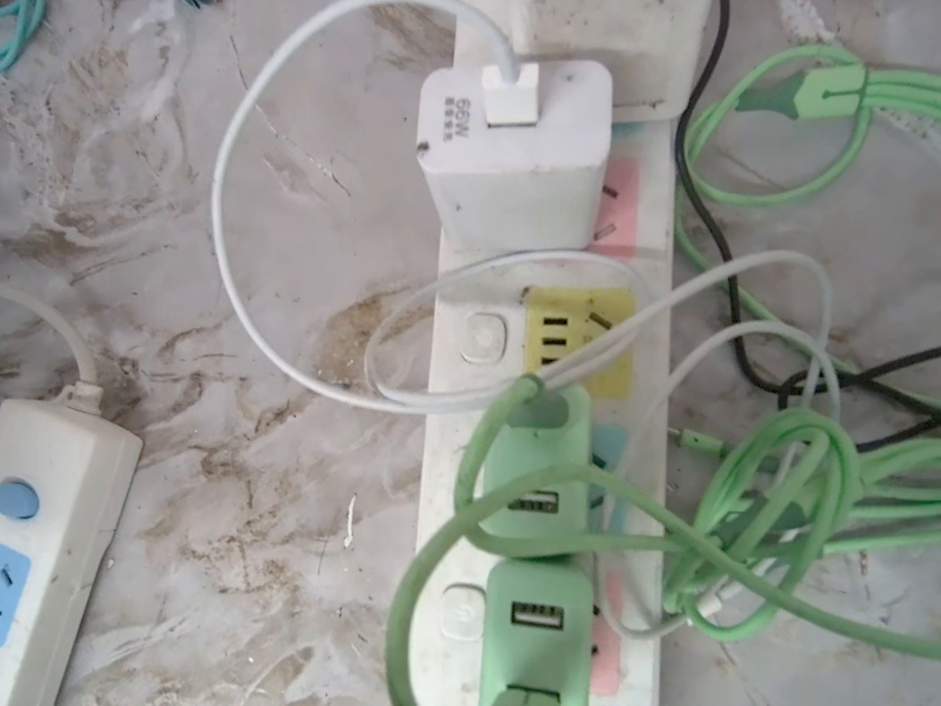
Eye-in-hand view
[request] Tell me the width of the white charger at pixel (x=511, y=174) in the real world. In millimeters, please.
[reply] 48
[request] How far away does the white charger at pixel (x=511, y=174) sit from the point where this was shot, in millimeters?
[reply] 155
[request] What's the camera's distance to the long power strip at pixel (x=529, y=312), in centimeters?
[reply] 19.9
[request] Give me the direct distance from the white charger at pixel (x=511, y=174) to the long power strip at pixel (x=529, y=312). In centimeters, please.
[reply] 5.2
